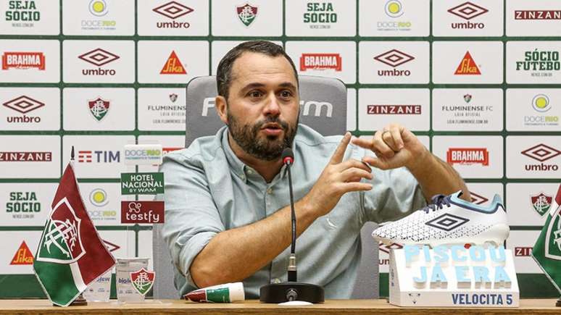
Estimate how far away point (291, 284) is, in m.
4.234
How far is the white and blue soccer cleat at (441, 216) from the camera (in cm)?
421.3
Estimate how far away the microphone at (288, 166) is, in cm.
439.2
